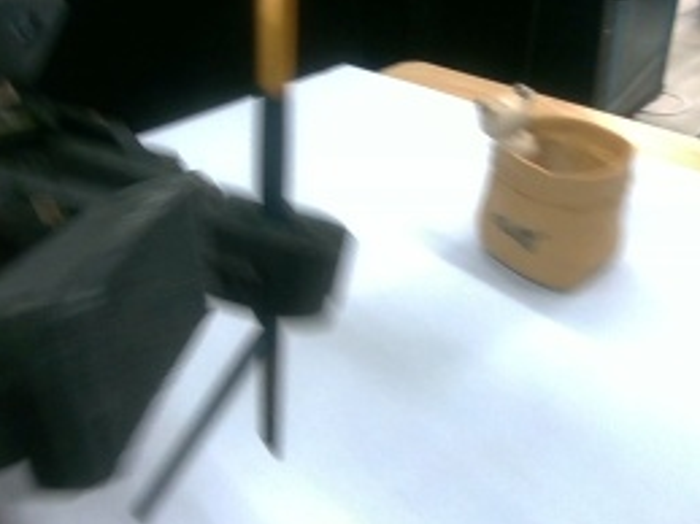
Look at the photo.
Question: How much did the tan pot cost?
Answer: The photo can't show what the pot cost.

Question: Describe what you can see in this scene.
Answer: A dark gripper on the left holds a thin upright stick with a yellowish-orange upper part above a white tabletop. Toward the upper right stands a tan pot with a small pale figure on its rim. The image is blurry, and the background is mostly dark with a bit of light wood at the table's far edge.

Question: Grasp planning: width of the object at (555, 201)? Reply in plain English.
Answer: The breadth of the object at (555, 201) is about 7.3 centimeters.

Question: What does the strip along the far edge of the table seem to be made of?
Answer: It looks like light wood.

